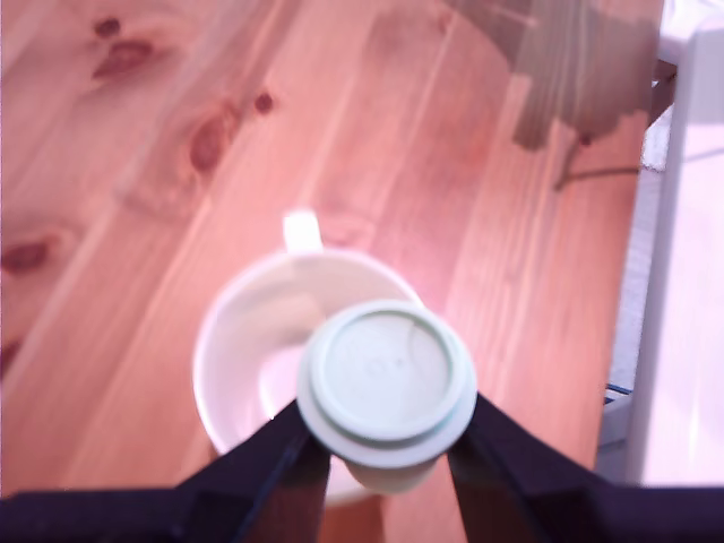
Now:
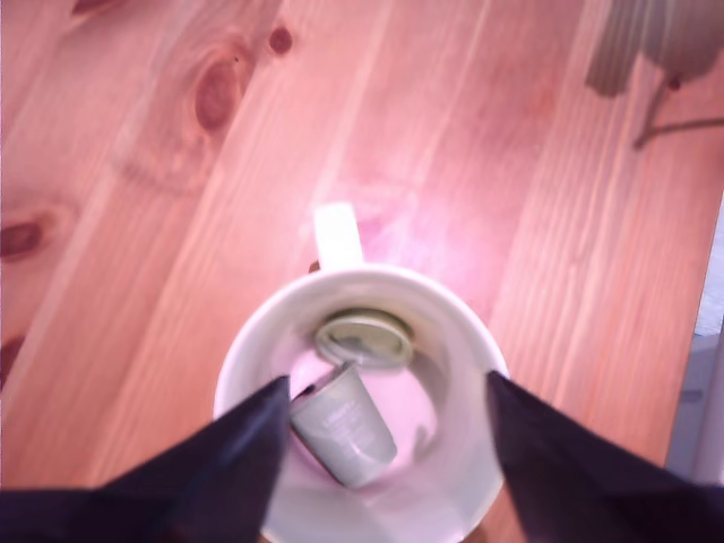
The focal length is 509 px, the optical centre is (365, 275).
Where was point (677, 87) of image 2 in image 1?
[588, 144]
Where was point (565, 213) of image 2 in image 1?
[499, 240]
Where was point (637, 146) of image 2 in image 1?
[557, 189]
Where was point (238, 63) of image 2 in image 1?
[227, 120]
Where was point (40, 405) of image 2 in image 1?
[32, 400]
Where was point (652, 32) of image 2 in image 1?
[566, 102]
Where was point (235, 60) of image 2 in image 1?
[226, 117]
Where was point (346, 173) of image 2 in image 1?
[316, 206]
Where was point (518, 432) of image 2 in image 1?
on the gripper
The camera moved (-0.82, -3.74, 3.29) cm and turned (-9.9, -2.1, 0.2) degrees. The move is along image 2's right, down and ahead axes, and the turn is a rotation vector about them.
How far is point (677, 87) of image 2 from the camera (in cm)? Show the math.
Match in image 1: (588, 144)
Lens distortion: small
Corrected for the turn = (588, 144) rotated by (9.9, 2.1, -0.2) degrees = (625, 41)
Parallax in x = 625 − 677 = -52 px
Pixels from centre = 625 − 365 = 260 px
Depth = (focal length × move right − pixels from centre × move ahead) ÷ parallax = (509 × (-0.82) − 260 × 3.29) ÷ (-52) = (-417.38 − 855.4) ÷ (-52) = -1272.78 ÷ (-52) = 24.5 cm
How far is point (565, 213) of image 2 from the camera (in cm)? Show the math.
Match in image 1: (499, 240)
Lens distortion: small
Corrected for the turn = (499, 240) rotated by (9.9, 2.1, -0.2) degrees = (523, 148)
Parallax in y = 148 − 213 = -65 px
Pixels from centre = 148 − 275 = -127 px
Depth = (focal length × move down − pixels from centre × move ahead) ÷ parallax = (509 × (-3.74) − (-127) × 3.29) ÷ (-65) = (-1903.66 − (-417.83)) ÷ (-65) = -1485.83 ÷ (-65) = 22.9 cm
